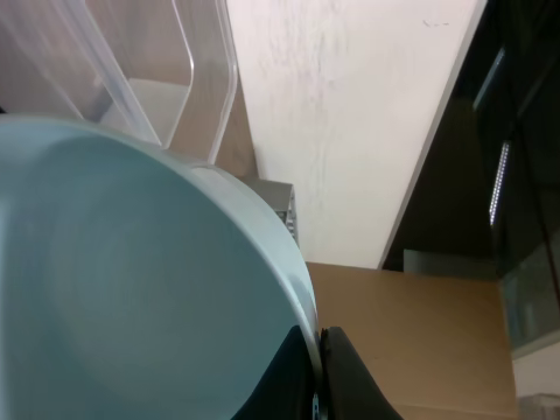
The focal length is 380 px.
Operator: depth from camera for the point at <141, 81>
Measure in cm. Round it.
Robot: 30 centimetres
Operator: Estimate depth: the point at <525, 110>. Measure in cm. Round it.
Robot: 191 centimetres
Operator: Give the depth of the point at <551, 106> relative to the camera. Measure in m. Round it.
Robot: 1.73 metres
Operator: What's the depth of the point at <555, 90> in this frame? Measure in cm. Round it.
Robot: 169 centimetres
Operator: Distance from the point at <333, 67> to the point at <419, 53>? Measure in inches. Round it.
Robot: 5 inches
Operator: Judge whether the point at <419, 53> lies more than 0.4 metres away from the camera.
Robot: Yes
